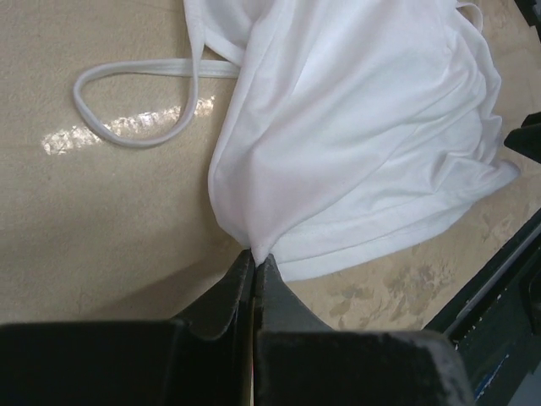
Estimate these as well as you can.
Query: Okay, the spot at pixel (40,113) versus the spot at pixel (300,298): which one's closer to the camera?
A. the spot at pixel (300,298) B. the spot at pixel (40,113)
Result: B
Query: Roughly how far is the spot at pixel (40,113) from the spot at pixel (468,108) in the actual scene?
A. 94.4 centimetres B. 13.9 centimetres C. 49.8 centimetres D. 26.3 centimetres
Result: D
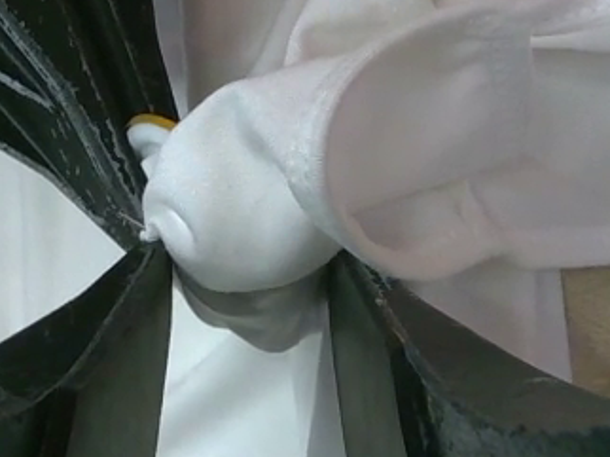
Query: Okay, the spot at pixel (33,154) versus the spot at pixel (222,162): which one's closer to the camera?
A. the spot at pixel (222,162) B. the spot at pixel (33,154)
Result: A
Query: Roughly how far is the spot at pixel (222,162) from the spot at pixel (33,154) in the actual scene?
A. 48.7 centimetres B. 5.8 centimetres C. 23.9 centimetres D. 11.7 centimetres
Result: B
